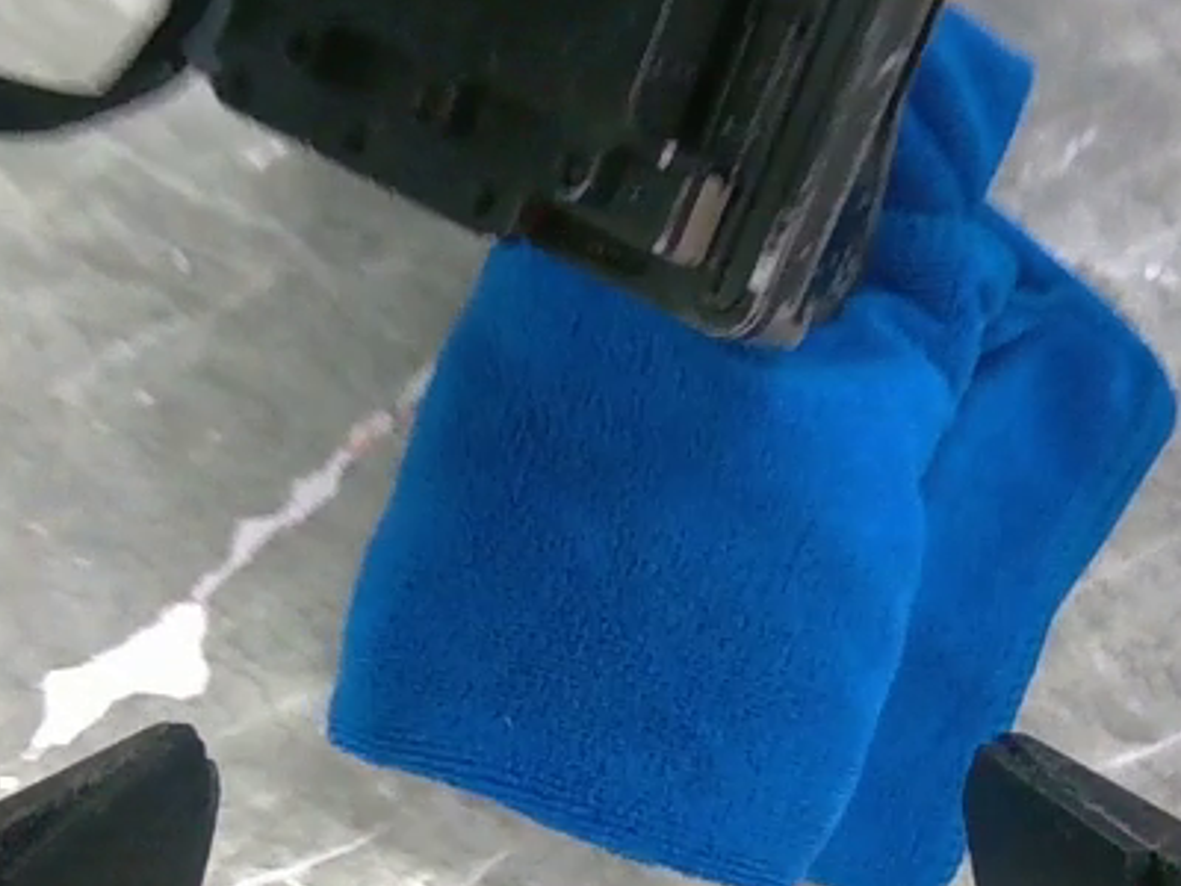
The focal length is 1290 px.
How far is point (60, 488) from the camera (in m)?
0.230
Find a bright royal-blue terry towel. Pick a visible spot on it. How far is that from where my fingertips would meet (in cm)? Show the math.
Where the fingertips would meet: pixel (587, 767), depth ≈ 14.9 cm
Bright royal-blue terry towel: pixel (730, 553), depth ≈ 19.2 cm
Forward = object depth - fingertip depth = 19.2 - 14.9 = 4.3 cm
Right of the fingertips ≈ 2.0 cm
Down from the fingertips ≈ -2.6 cm
Distance = sqrt(forward^2 + right^2 + down^2) = sqrt(4.3^2 + 2.0^2 + (-2.6)^2) = 5.4 cm
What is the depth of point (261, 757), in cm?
24.3
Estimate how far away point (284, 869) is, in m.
0.246
